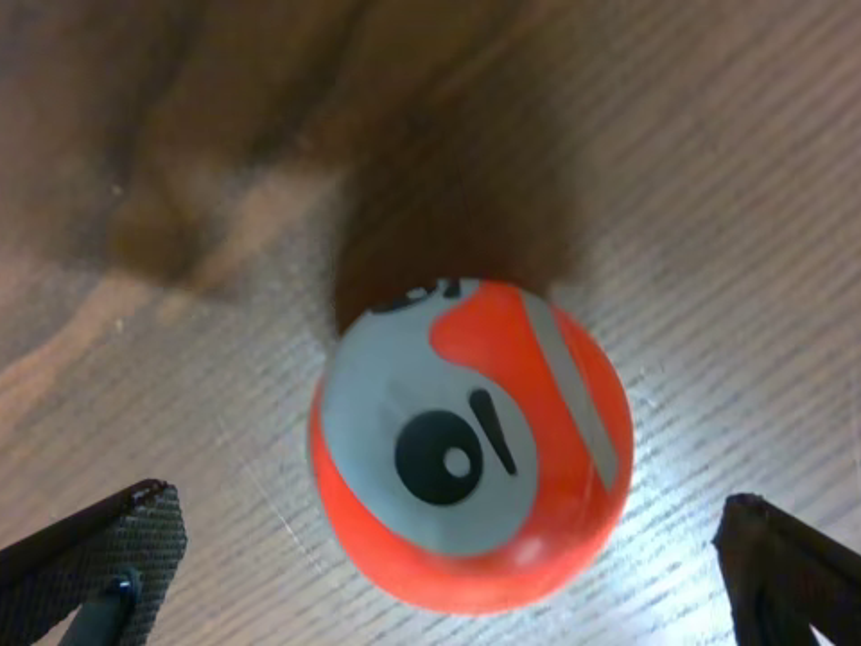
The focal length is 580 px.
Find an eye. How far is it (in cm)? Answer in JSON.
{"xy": [436, 445], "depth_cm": 8.3}
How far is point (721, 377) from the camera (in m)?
0.139
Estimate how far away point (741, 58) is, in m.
0.116
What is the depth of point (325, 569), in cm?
15.5
